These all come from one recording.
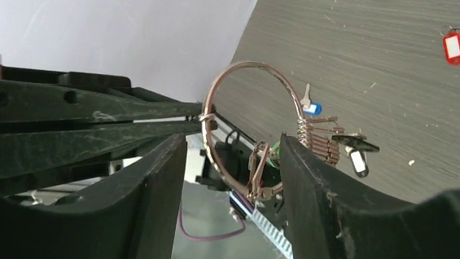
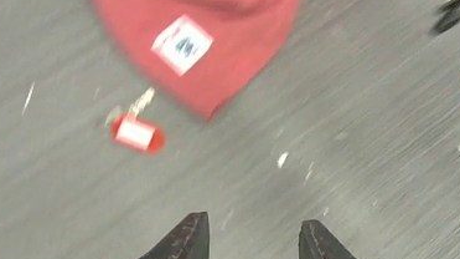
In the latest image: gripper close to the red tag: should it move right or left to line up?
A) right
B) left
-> B)
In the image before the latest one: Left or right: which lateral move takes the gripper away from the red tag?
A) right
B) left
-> B)
